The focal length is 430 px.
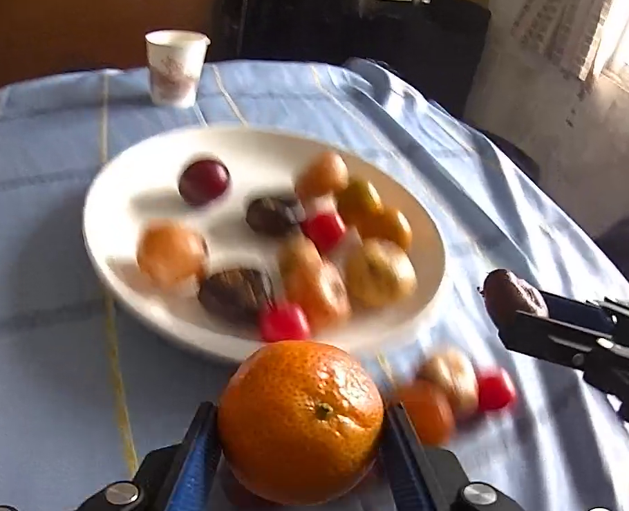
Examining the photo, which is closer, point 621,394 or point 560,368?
point 621,394

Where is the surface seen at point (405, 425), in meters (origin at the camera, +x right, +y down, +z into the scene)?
(0.023, 0.042, 0.098)

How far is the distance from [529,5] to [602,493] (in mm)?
1685

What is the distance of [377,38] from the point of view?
51.45 inches

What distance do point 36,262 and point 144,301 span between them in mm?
107

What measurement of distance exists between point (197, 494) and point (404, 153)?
469mm

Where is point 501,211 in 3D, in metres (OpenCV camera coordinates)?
(0.211, -0.053, 0.448)

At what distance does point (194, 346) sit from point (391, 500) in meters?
0.127

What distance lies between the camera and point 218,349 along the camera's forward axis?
19.3 centimetres

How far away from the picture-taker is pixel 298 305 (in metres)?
0.232

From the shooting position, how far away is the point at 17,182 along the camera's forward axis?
30.9cm

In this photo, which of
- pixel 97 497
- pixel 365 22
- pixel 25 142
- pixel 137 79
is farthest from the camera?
pixel 365 22

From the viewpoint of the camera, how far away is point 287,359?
10.7 centimetres

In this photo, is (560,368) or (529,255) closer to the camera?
(560,368)

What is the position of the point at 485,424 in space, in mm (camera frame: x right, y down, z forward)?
(109, 103, 236)

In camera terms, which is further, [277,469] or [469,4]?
[469,4]

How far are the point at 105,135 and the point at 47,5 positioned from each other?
36.10 inches

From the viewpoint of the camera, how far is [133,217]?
11.30 inches

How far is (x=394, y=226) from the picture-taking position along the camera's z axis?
301 millimetres

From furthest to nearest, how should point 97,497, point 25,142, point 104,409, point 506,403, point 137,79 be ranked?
1. point 137,79
2. point 25,142
3. point 506,403
4. point 104,409
5. point 97,497

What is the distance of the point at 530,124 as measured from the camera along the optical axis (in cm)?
146.8

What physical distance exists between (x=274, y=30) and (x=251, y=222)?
3.579 feet

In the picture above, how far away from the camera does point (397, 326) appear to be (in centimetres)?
24.8
